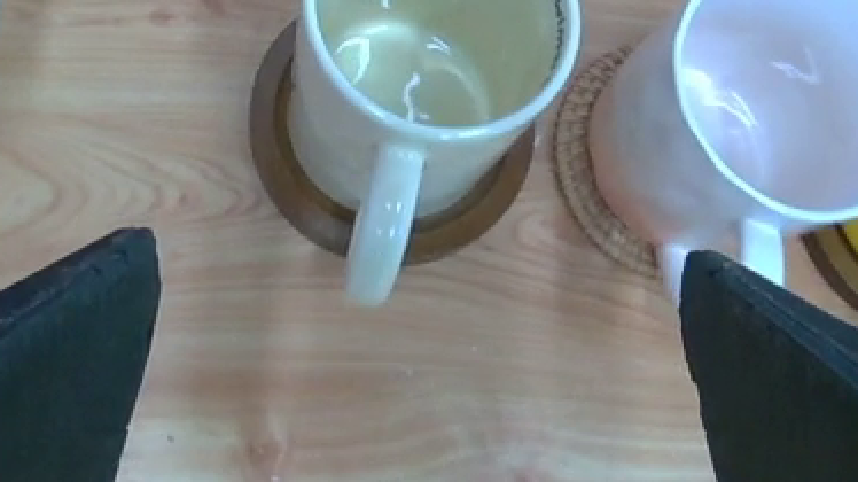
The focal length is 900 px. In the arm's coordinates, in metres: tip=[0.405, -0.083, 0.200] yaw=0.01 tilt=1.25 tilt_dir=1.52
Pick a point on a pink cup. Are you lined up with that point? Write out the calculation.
Pink cup: pixel (794, 109)
Going straight down, the gripper lands at: (328, 385)
Gap right in the picture ~ 0.161 m
Gap up in the picture ~ 0.100 m
Picture right, in the arm's axes = (cos(yaw), sin(yaw)) = (cos(0.01), sin(0.01)) = (1.000, 0.010)
Picture up, in the arm's axes = (-sin(yaw), cos(yaw)) = (-0.010, 1.000)
Move = gap right * picture right + gap up * picture up = 0.161 * (1.000, 0.010) + 0.100 * (-0.010, 1.000) = (0.160, 0.102) m
Goal = tip + move = (0.405, -0.083) + (0.160, 0.102) = (0.565, 0.019) m
Distance to move = sqrt(0.160**2 + 0.102**2) = 0.190 m
Lined up (within 0.02 m)? 0.190 >= 0.02, so no
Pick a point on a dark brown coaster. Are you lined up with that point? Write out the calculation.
Dark brown coaster: pixel (281, 166)
Going straight down, the gripper lands at: (328, 385)
Gap right in the picture ~ -0.023 m
Gap up in the picture ~ 0.075 m
Picture right, in the arm's axes = (cos(yaw), sin(yaw)) = (cos(0.01), sin(0.01)) = (1.000, 0.010)
Picture up, in the arm's axes = (-sin(yaw), cos(yaw)) = (-0.010, 1.000)
Move = gap right * picture right + gap up * picture up = -0.023 * (1.000, 0.010) + 0.075 * (-0.010, 1.000) = (-0.024, 0.075) m
Goal = tip + move = (0.405, -0.083) + (-0.024, 0.075) = (0.381, -0.008) m
Distance to move = sqrt((-0.024)**2 + 0.075**2) = 0.079 m
Lined up (within 0.02 m)? 0.079 >= 0.02, so no
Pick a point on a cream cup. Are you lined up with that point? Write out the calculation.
Cream cup: pixel (437, 40)
Going straight down, the gripper lands at: (328, 385)
Gap right in the picture ~ 0.030 m
Gap up in the picture ~ 0.125 m
Picture right, in the arm's axes = (cos(yaw), sin(yaw)) = (cos(0.01), sin(0.01)) = (1.000, 0.010)
Picture up, in the arm's axes = (-sin(yaw), cos(yaw)) = (-0.010, 1.000)
Move = gap right * picture right + gap up * picture up = 0.030 * (1.000, 0.010) + 0.125 * (-0.010, 1.000) = (0.029, 0.125) m
Goal = tip + move = (0.405, -0.083) + (0.029, 0.125) = (0.434, 0.042) m
Distance to move = sqrt(0.029**2 + 0.125**2) = 0.128 m
Lined up (within 0.02 m)? 0.128 >= 0.02, so no
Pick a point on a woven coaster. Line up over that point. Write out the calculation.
Woven coaster: pixel (583, 166)
Going straight down, the gripper lands at: (328, 385)
Gap right in the picture ~ 0.094 m
Gap up in the picture ~ 0.088 m
Picture right, in the arm's axes = (cos(yaw), sin(yaw)) = (cos(0.01), sin(0.01)) = (1.000, 0.010)
Picture up, in the arm's axes = (-sin(yaw), cos(yaw)) = (-0.010, 1.000)
Move = gap right * picture right + gap up * picture up = 0.094 * (1.000, 0.010) + 0.088 * (-0.010, 1.000) = (0.093, 0.089) m
Goal = tip + move = (0.405, -0.083) + (0.093, 0.089) = (0.498, 0.006) m
Distance to move = sqrt(0.093**2 + 0.089**2) = 0.129 m
Lined up before moving (within 0.02 m)? 0.129 >= 0.02, so no
